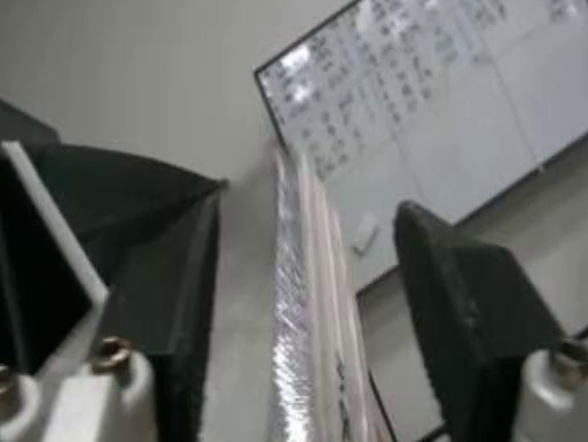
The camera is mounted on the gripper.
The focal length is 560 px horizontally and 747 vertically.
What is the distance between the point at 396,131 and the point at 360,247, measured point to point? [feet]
1.3 ft.
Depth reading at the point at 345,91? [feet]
8.0 ft.
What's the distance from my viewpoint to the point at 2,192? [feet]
3.8 ft.
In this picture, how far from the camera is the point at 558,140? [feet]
8.0 ft.
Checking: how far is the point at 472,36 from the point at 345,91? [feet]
1.9 ft.
